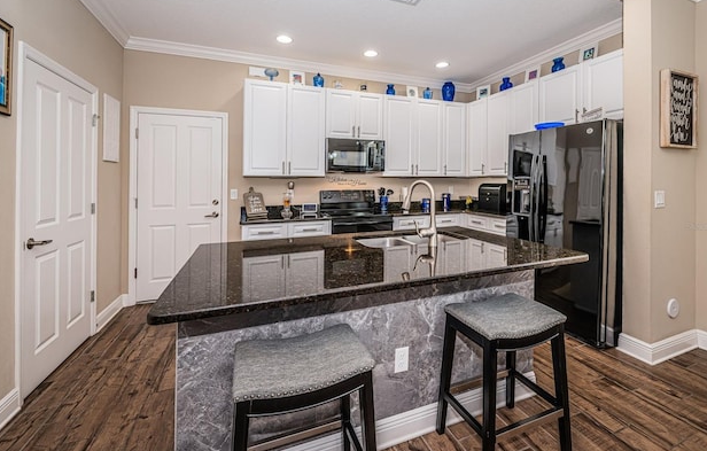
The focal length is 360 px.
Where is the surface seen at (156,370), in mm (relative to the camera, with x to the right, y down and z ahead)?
(-1341, 987, 2453)

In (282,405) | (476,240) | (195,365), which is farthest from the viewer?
(476,240)

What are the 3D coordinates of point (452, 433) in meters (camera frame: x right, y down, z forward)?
(0.50, 1.04, 1.78)

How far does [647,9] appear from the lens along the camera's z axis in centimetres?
246

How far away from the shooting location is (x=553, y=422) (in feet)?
6.11

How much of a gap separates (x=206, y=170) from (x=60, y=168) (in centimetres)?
151

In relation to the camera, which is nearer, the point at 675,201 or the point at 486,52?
the point at 675,201

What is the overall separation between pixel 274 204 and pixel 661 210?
357 centimetres

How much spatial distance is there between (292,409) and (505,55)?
4.26 metres

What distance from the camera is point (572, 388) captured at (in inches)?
86.0

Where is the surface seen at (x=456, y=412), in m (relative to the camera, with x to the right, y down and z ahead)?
(0.52, 0.95, 1.79)

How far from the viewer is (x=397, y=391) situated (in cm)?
171

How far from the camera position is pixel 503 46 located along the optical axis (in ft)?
12.2

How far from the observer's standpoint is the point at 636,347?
2.58 metres

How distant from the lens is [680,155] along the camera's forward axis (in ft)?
8.56

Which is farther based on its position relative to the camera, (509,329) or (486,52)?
(486,52)

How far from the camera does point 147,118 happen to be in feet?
12.2

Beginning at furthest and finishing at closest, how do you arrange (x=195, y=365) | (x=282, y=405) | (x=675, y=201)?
(x=675, y=201) > (x=195, y=365) > (x=282, y=405)

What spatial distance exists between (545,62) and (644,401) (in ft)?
11.3

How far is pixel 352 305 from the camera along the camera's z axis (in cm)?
158

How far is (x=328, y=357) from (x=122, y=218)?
336 centimetres

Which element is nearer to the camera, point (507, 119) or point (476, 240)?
point (476, 240)

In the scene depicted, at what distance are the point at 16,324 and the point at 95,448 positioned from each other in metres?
0.89
